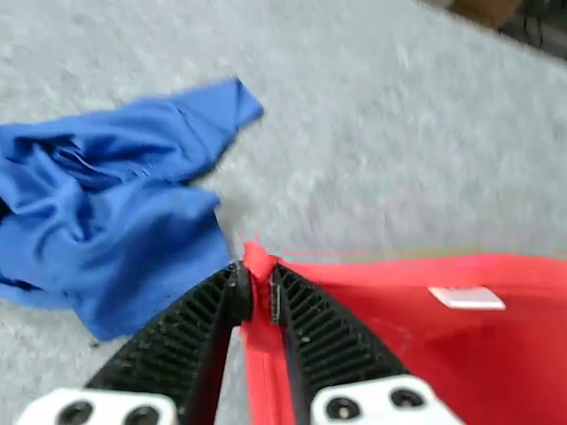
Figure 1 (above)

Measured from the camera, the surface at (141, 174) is 321 millimetres away.
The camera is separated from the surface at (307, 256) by 321 millimetres.
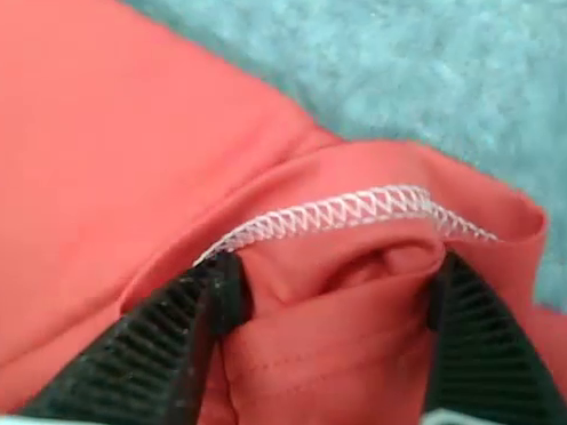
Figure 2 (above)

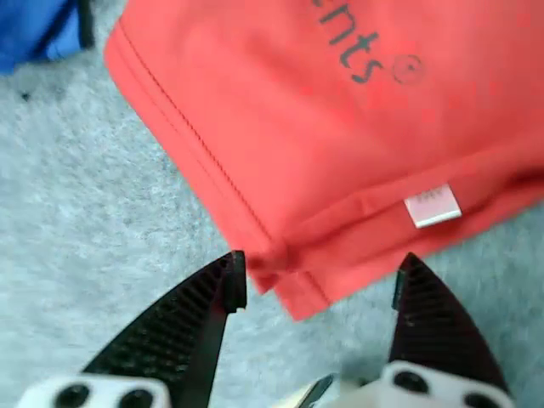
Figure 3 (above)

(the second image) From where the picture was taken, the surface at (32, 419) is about 80 millimetres away.
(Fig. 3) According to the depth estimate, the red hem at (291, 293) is 172 millimetres from the camera.
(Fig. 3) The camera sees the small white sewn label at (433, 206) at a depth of 148 millimetres.
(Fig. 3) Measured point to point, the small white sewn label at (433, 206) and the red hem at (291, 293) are 69 millimetres apart.
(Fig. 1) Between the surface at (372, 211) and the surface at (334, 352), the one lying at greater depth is the surface at (372, 211).
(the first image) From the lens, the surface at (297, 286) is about 119 millimetres away.
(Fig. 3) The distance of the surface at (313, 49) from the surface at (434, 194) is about 73 millimetres.
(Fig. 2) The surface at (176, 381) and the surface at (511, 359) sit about 58 millimetres from each other.
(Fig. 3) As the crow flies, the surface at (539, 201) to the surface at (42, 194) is 228 millimetres.
